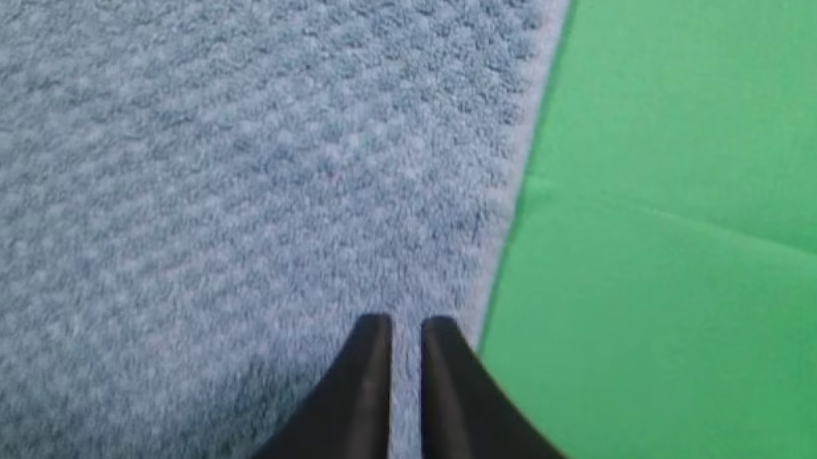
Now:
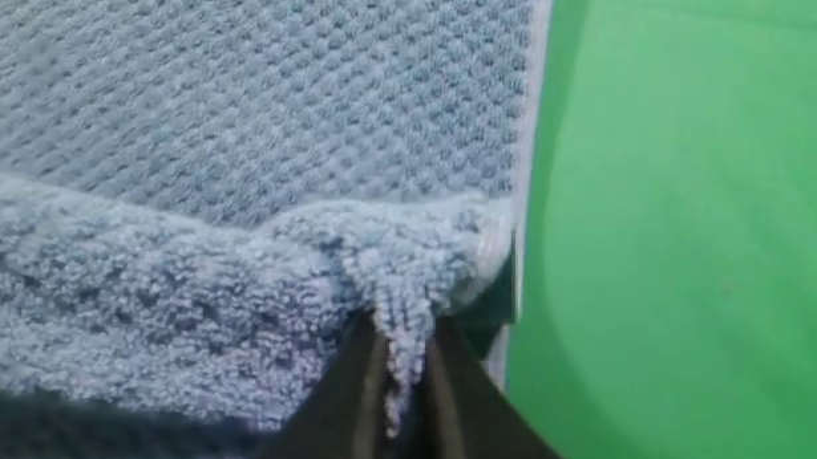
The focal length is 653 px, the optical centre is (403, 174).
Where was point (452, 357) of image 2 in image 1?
on the gripper
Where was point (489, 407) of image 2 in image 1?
on the gripper
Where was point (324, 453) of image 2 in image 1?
on the gripper
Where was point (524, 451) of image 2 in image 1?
on the gripper
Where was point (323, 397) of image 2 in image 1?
on the gripper
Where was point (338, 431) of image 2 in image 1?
on the gripper
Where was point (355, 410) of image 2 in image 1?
on the gripper
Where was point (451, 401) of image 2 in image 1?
on the gripper
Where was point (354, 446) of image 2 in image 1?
on the gripper
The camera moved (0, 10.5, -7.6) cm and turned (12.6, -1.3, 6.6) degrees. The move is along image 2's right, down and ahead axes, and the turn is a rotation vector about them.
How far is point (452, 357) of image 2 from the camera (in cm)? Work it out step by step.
In image 1: it moves with the camera, so can't triangulate
Depth by eye ≈ 9.8 cm
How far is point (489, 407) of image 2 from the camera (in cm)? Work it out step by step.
In image 1: it moves with the camera, so can't triangulate
Depth by eye ≈ 8.5 cm
